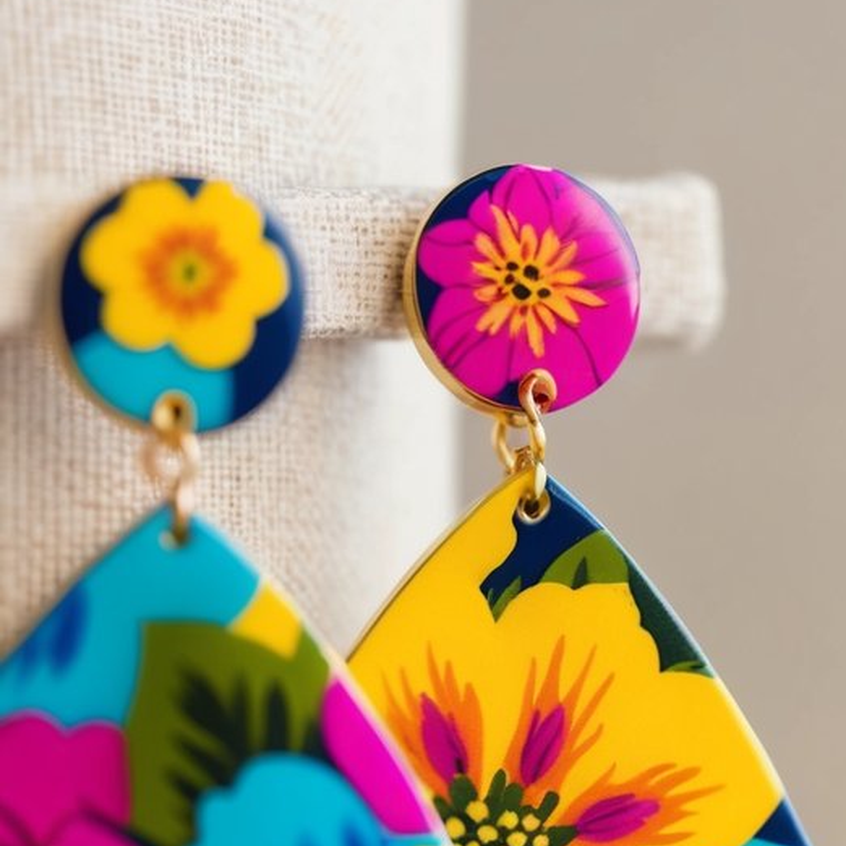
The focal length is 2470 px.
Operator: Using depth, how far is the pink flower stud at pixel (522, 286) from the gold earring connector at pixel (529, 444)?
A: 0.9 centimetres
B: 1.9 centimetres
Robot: A
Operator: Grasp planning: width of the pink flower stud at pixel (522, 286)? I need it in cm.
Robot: 1.4 centimetres.
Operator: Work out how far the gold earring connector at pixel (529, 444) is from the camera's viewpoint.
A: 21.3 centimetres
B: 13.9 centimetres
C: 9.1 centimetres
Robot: B
